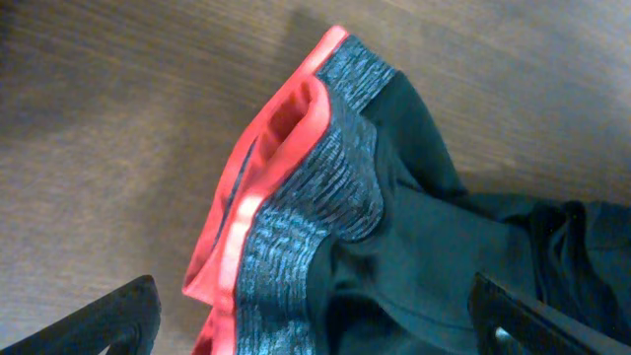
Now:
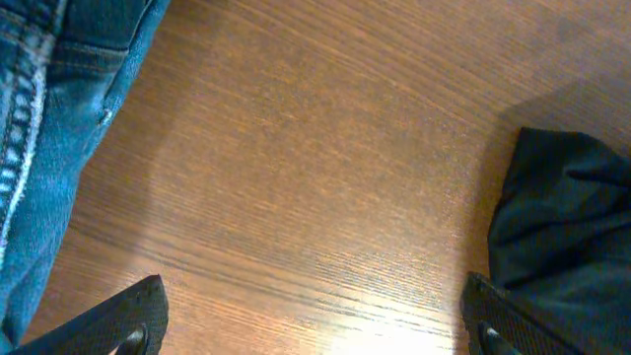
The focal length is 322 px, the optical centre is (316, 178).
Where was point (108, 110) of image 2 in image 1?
out of view
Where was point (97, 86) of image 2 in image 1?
out of view
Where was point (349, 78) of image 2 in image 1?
[196, 106]
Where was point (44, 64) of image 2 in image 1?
out of view
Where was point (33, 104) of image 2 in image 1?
out of view
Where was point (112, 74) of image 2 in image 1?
out of view
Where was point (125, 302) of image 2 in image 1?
on the gripper
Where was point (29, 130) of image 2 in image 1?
out of view
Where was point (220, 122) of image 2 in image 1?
[21, 185]
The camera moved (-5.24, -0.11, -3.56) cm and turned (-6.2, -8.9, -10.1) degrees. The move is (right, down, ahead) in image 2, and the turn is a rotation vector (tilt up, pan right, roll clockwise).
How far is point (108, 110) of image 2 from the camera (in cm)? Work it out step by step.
Same point in image 1: out of view, so can't triangulate
Depth ≈ 17.0 cm
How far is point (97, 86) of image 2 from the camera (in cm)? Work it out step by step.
Same point in image 1: out of view, so can't triangulate
Depth ≈ 15.0 cm
